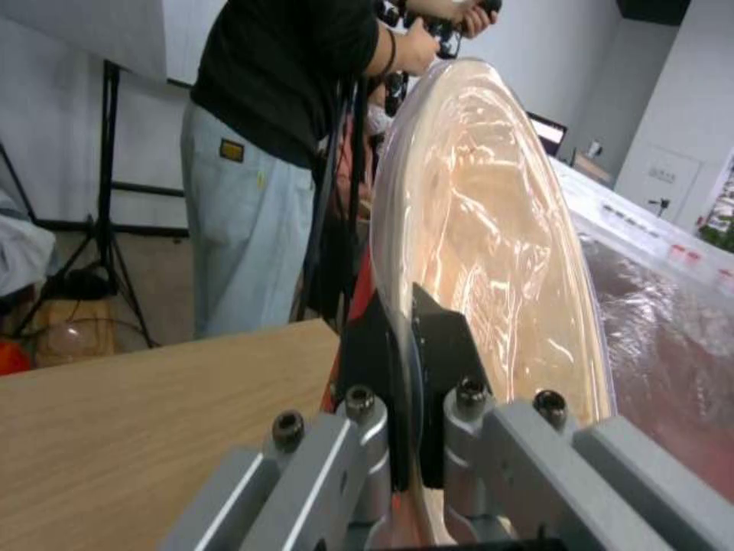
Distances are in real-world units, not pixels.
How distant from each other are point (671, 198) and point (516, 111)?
572.1 cm

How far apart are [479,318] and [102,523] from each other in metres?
0.336

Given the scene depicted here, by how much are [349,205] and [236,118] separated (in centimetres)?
55.6

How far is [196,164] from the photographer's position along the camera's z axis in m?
0.763

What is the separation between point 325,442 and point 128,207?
2488 mm

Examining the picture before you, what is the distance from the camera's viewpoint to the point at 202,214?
795 mm

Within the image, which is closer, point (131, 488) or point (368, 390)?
point (368, 390)

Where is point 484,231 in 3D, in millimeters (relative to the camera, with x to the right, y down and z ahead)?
(63, -19, 199)

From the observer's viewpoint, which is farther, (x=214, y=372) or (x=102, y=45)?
(x=102, y=45)

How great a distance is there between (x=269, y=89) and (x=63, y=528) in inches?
24.07

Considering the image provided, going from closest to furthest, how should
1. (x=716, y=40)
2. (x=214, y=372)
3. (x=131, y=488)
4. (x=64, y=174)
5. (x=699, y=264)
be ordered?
(x=699, y=264)
(x=131, y=488)
(x=214, y=372)
(x=64, y=174)
(x=716, y=40)

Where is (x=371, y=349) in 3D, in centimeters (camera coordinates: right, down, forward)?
(0.2, 1.6, 11.5)

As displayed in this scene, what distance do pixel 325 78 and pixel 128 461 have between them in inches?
25.43

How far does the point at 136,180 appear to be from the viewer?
2.123 meters

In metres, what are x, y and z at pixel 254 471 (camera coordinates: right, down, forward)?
(-0.025, 0.033, 0.084)

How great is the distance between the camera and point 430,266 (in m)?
0.181

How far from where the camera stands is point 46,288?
4.706ft

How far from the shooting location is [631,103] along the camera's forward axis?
4974 mm

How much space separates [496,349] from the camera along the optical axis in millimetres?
192

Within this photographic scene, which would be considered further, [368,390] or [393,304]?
[393,304]

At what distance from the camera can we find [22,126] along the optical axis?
68.54 inches

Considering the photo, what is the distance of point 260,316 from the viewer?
88.1cm

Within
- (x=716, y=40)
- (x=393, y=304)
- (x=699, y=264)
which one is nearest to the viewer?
(x=393, y=304)
